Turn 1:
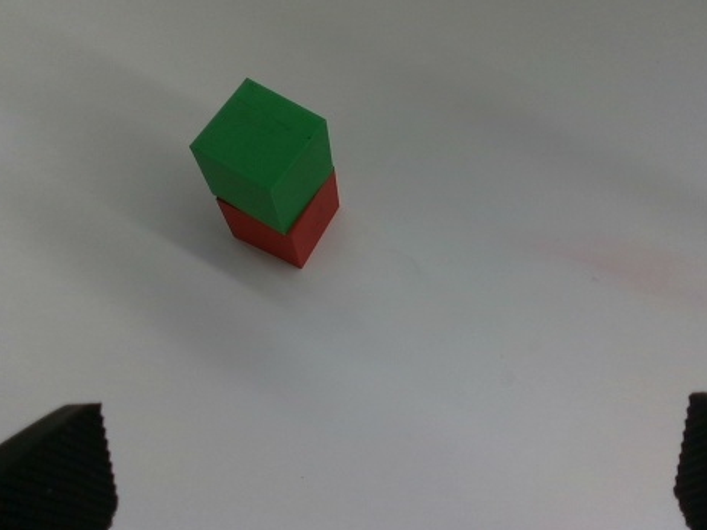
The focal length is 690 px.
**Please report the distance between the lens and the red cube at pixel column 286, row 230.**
38.1 cm

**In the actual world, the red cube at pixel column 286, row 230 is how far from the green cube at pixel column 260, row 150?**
5.6 cm

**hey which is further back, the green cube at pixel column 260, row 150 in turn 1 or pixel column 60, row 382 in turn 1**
pixel column 60, row 382 in turn 1

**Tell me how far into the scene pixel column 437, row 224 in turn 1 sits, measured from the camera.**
43.7 cm

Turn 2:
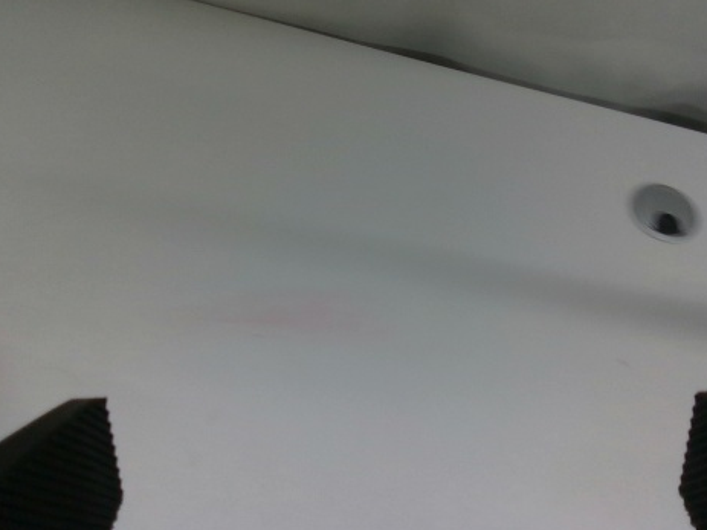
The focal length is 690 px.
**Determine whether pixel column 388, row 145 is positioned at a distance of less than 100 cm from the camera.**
yes

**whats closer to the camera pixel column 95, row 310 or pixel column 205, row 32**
pixel column 95, row 310

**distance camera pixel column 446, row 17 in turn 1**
49.7 cm

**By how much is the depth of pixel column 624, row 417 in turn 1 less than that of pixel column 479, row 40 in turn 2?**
20.0 cm

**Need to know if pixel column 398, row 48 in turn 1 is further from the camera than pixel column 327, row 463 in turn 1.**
yes

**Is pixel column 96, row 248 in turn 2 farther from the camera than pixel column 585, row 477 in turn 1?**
yes

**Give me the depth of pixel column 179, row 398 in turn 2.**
42.0 cm

